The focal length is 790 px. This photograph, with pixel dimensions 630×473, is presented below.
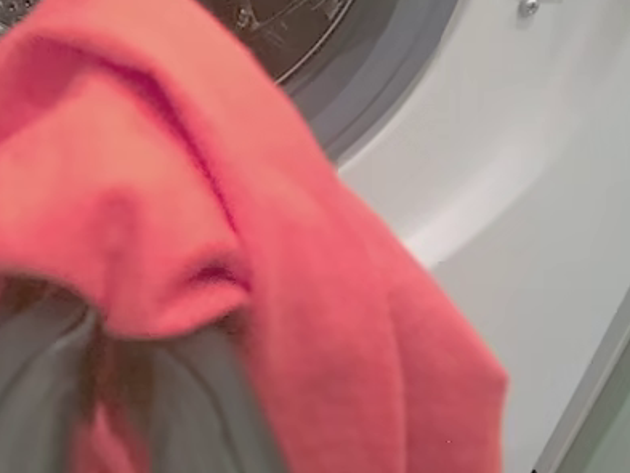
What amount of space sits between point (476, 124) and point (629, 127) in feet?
0.224

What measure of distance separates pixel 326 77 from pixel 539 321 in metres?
0.199

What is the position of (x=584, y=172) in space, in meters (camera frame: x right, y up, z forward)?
(0.130, 0.034, 0.428)

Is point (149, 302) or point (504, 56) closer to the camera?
point (149, 302)

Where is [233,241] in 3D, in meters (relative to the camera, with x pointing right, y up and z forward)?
(-0.009, -0.001, 0.088)

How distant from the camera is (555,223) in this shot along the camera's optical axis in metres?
0.447

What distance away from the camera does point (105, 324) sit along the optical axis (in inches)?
3.34

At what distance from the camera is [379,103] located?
0.399 metres

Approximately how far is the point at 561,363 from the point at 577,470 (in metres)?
0.128

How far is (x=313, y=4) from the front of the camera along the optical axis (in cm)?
36.5

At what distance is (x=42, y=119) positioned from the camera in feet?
0.294

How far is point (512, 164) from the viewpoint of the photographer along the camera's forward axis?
426 millimetres

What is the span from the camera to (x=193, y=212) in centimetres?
8.6

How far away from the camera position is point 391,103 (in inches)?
15.88

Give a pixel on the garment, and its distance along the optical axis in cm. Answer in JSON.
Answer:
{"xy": [101, 156], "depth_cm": 8.6}
